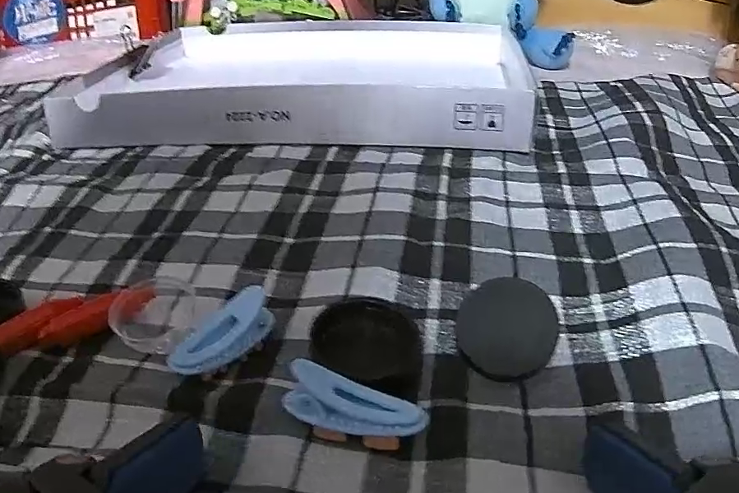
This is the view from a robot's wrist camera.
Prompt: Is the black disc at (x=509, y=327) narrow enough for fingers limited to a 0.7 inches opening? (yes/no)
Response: no

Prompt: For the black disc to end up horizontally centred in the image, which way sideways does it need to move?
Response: left

